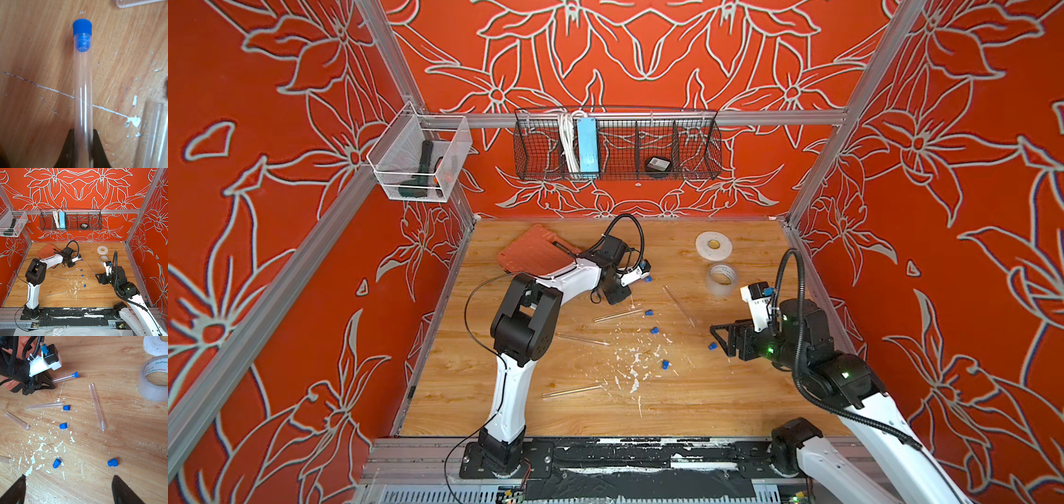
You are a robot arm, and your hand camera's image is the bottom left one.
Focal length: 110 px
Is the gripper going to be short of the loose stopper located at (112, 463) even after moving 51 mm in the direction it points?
yes
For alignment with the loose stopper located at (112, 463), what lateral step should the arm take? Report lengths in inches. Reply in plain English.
Relative to the jaws, the side-to-side position of the loose stopper located at (112, 463) is 4 in to the right.
